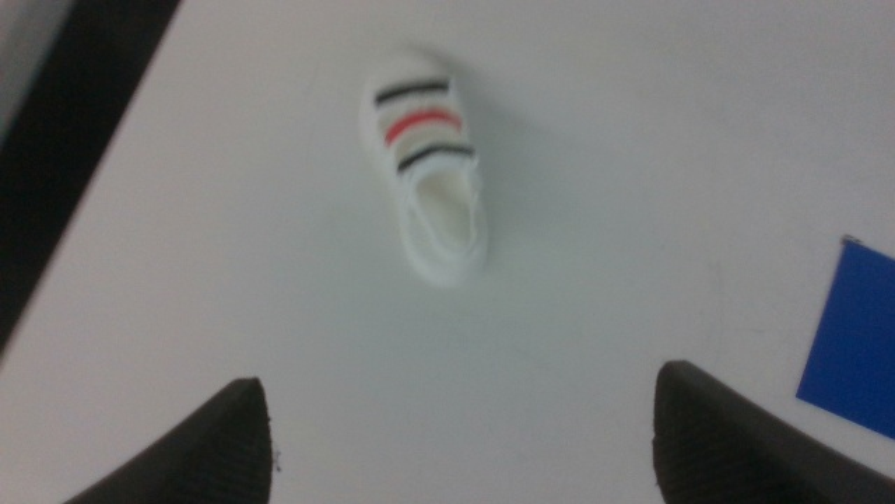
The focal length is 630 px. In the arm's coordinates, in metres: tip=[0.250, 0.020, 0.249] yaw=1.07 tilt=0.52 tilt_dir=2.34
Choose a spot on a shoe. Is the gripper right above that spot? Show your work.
Shoe: pixel (427, 168)
Spot straight below the gripper: (389, 363)
Error right in the image ≈ 0.016 m
Error up in the image ≈ 0.095 m
Image right, in the arm's axes = (cos(yaw), sin(yaw)) = (cos(1.07), sin(1.07)) = (0.480, 0.877)
Image up, in the arm's axes = (-sin(yaw), cos(yaw)) = (-0.877, 0.480)
Move = error right × image right + error up × image up = 0.016 × (0.480, 0.877) + 0.095 × (-0.877, 0.480) = (-0.076, 0.060) m
Target = tip + move = (0.250, 0.020) + (-0.076, 0.060) = (0.174, 0.080) m
Length of the move = √((-0.076)² + 0.060²) = 0.097 m
Lined up (within 0.02 m)? 0.097 ≥ 0.02, so no
